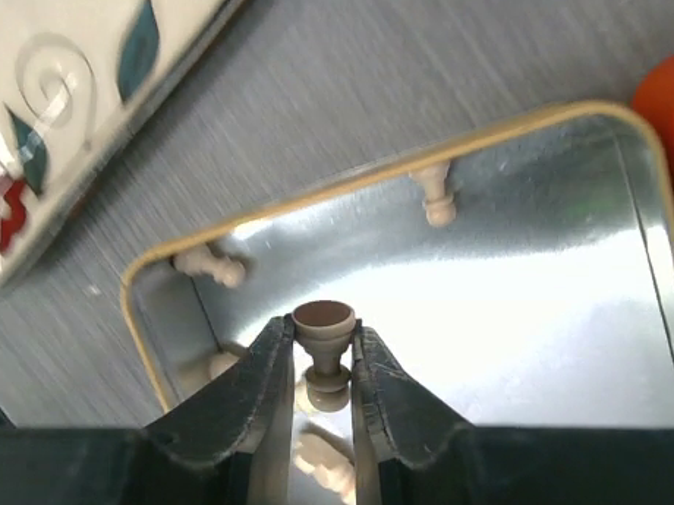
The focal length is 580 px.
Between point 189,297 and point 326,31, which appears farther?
point 189,297

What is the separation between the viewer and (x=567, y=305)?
0.23m

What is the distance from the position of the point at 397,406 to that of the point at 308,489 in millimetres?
203

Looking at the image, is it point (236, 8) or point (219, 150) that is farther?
point (219, 150)

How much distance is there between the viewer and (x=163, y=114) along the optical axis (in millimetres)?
245

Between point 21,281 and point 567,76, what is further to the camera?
point 21,281

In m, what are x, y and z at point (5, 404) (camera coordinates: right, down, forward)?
(-0.181, 0.083, 0.307)

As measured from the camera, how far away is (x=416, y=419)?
84 millimetres

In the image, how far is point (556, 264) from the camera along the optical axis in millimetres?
222

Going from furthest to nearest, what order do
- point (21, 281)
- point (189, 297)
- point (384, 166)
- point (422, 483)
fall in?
point (21, 281)
point (189, 297)
point (384, 166)
point (422, 483)

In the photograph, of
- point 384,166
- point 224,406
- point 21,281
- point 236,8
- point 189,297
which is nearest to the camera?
point 224,406

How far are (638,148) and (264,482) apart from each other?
18.4 centimetres

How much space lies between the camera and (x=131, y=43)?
0.734 feet

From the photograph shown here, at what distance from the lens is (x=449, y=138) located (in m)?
0.22

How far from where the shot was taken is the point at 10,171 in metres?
0.25

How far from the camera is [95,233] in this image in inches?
10.50

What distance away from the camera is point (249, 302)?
0.25 meters

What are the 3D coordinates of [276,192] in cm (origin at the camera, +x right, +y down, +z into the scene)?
(-2.6, -2.5, 24.3)

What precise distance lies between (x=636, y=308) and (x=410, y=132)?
110 millimetres

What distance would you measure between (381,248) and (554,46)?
0.10 m

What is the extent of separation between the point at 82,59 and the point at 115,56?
0.02 metres

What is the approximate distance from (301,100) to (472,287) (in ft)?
0.33

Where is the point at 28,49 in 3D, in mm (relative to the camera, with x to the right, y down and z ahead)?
(-129, -85, 239)
